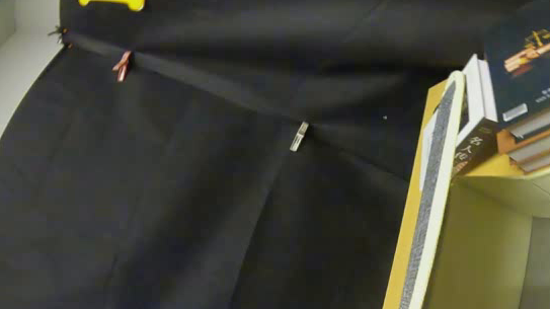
- How far from the spot at pixel <271, 89> is the spot at pixel <373, 171>, in cm? A rough figure will do.
- 51 cm
- Tell me the distance from the viewpoint to the spot at pixel <271, 102>. In cm, please. A rough figure will do.
- 115 cm
- Guess how far the spot at pixel <271, 89> is from the lens. In cm, please. A rough figure will do.
- 110 cm
